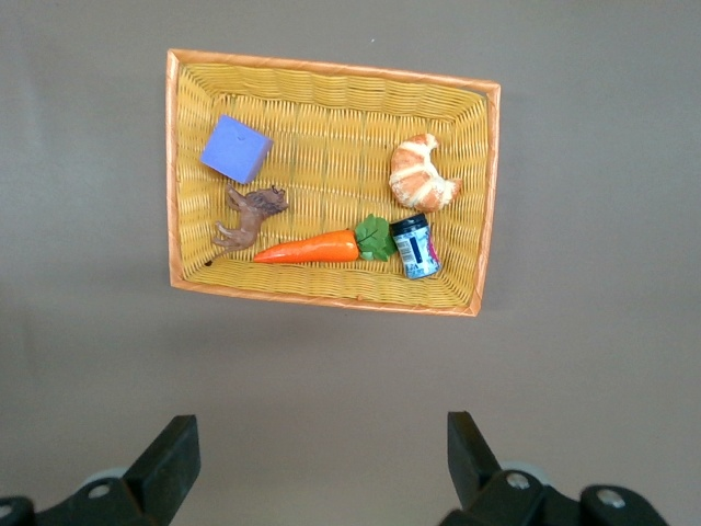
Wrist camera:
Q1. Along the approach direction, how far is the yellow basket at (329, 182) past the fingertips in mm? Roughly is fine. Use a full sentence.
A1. Along the gripper's pointing direction, the yellow basket at (329, 182) lies ahead of the fingertips by 426 millimetres.

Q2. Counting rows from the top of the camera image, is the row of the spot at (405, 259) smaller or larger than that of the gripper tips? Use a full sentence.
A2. The row number is smaller for the spot at (405, 259).

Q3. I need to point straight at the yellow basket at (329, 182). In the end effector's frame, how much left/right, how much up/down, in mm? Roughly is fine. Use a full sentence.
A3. To line the gripper up with the yellow basket at (329, 182) in its own frame, it should move 17 millimetres left and 122 millimetres up.

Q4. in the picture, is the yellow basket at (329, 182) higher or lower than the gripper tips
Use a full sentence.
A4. The yellow basket at (329, 182) is higher in the picture.

